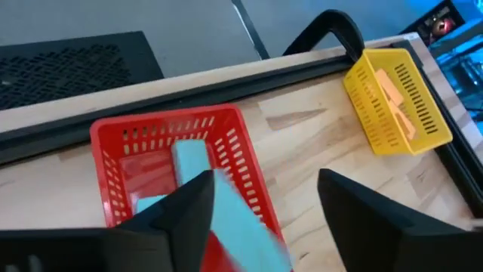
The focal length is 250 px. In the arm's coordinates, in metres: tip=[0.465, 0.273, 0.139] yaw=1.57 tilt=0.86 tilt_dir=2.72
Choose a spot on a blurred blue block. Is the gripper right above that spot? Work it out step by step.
Blurred blue block: pixel (226, 204)
Going straight down, the gripper lands at: (190, 214)
Offset right in the image ≈ 0.016 m
Offset up in the image ≈ 0.004 m
Image right, in the arm's axes = (cos(yaw), sin(yaw)) = (cos(1.57), sin(1.57)) = (0.001, 1.000)
Image up, in the arm's axes = (-sin(yaw), cos(yaw)) = (-1.000, 0.001)
Move = offset right × image right + offset up × image up = 0.016 × (0.001, 1.000) + 0.004 × (-1.000, 0.001) = (-0.004, 0.016) m
Goal = tip + move = (0.465, 0.273) + (-0.004, 0.016) = (0.461, 0.289) m
Length of the move = √((-0.004)² + 0.016²) = 0.016 m
Lined up (within 0.02 m)? 0.016 < 0.02, so yes
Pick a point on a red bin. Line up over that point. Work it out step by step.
Red bin: pixel (249, 163)
Going straight down, the gripper lands at: (190, 214)
Offset right in the image ≈ 0.034 m
Offset up in the image ≈ 0.038 m
Image right, in the arm's axes = (cos(yaw), sin(yaw)) = (cos(1.57), sin(1.57)) = (0.001, 1.000)
Image up, in the arm's axes = (-sin(yaw), cos(yaw)) = (-1.000, 0.001)
Move = offset right × image right + offset up × image up = 0.034 × (0.001, 1.000) + 0.038 × (-1.000, 0.001) = (-0.038, 0.034) m
Goal = tip + move = (0.465, 0.273) + (-0.038, 0.034) = (0.427, 0.307) m
Length of the move = √((-0.038)² + 0.034²) = 0.051 m
Lined up to begin with (within 0.02 m)? 0.051 ≥ 0.02, so no
